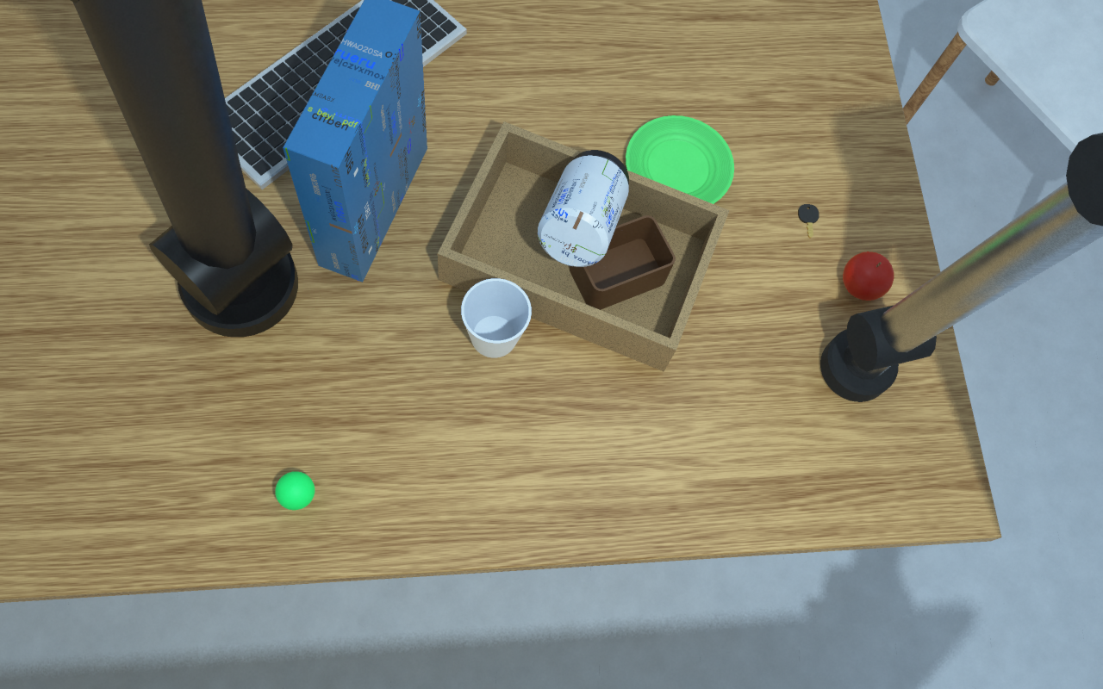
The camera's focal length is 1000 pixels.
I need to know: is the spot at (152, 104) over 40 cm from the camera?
Yes.
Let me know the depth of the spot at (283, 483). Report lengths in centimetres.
Roughly 109.4 cm.
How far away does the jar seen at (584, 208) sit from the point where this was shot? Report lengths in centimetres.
Roughly 111.6 cm.
